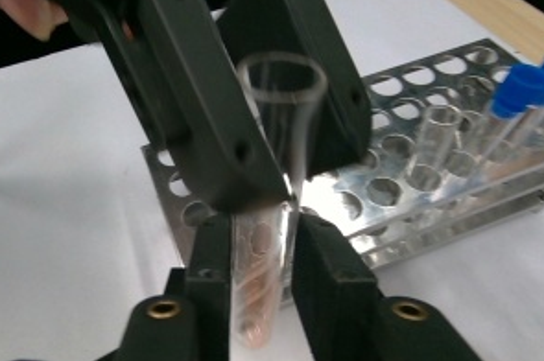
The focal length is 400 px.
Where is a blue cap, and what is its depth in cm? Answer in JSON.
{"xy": [526, 83], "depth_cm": 16.5}
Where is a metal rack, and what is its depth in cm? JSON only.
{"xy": [423, 223], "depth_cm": 22.9}
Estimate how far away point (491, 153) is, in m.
0.210
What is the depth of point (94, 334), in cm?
25.5
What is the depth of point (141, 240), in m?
0.291
